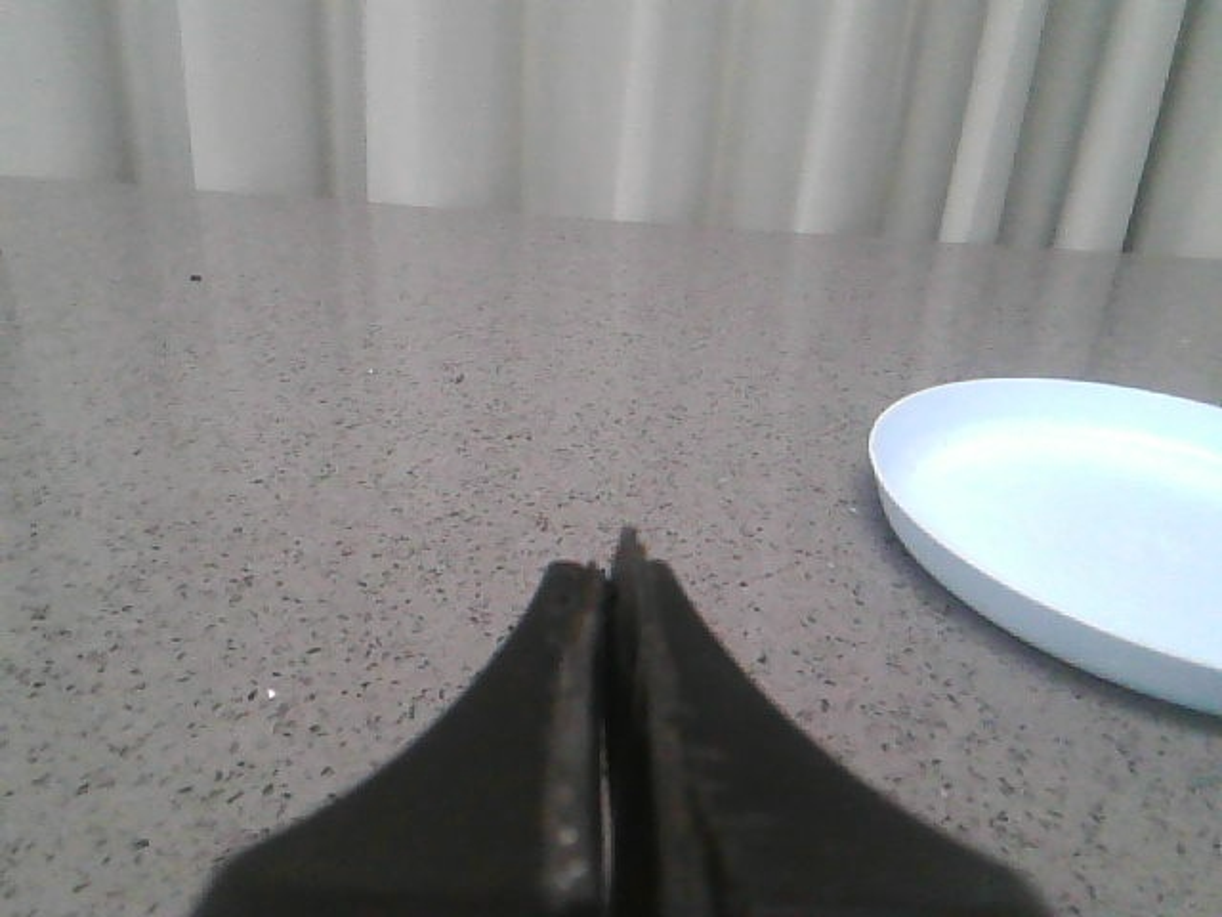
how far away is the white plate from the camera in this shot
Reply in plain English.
318 mm from the camera.
